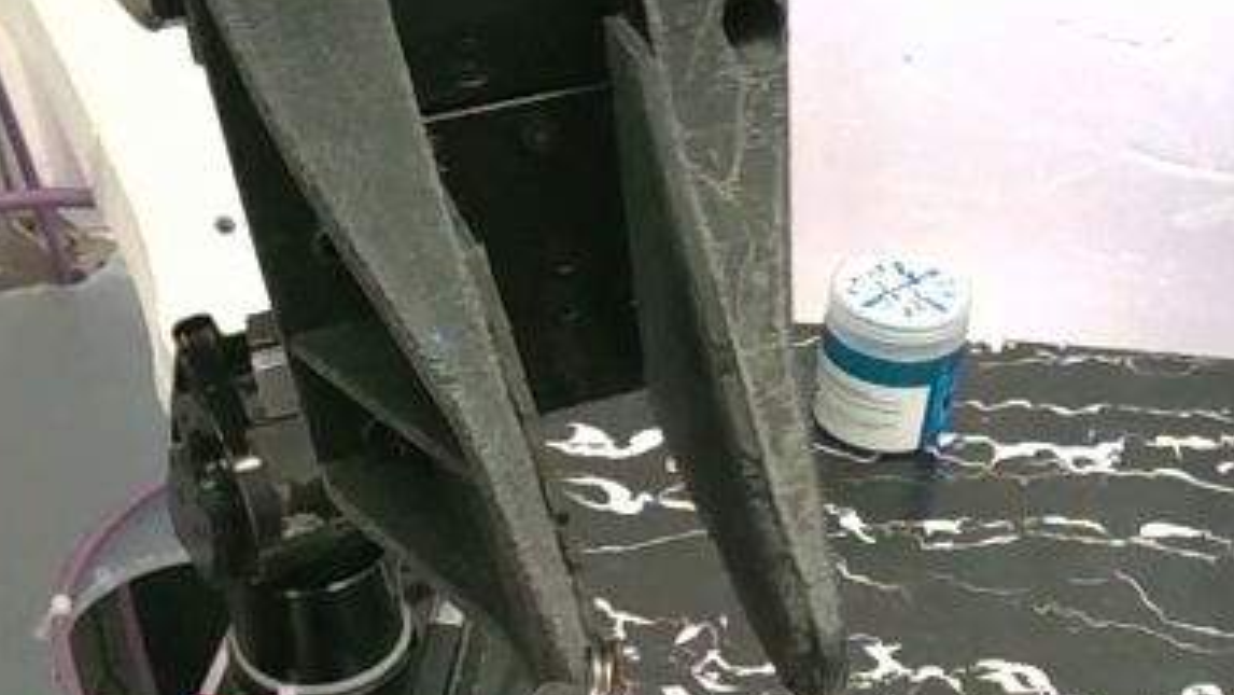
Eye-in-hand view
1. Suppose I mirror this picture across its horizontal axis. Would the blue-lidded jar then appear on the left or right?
Right.
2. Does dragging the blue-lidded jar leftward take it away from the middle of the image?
No.
